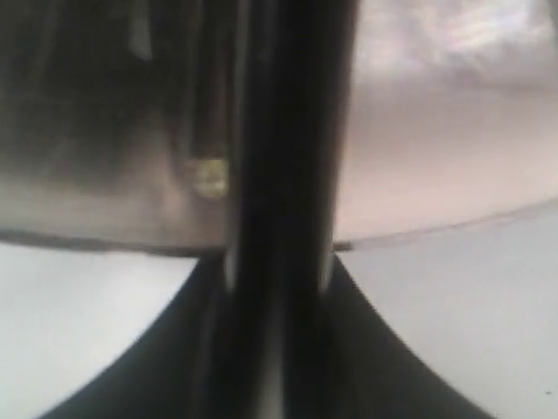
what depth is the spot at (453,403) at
From where the picture was taken, the spot at (453,403) is about 7.3 cm away.
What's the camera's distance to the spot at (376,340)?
From the lens, the spot at (376,340) is about 8.7 cm away.
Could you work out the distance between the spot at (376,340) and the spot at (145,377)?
As the crow flies, the spot at (376,340) to the spot at (145,377) is 3.4 cm.
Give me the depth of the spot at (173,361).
The camera is separated from the spot at (173,361) by 8.0 cm.
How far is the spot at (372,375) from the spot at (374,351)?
The real-world distance between the spot at (372,375) and the spot at (374,351) is approximately 0.6 cm.
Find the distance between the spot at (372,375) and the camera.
From the lens, the spot at (372,375) is about 7.9 cm away.
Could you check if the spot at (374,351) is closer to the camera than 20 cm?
Yes
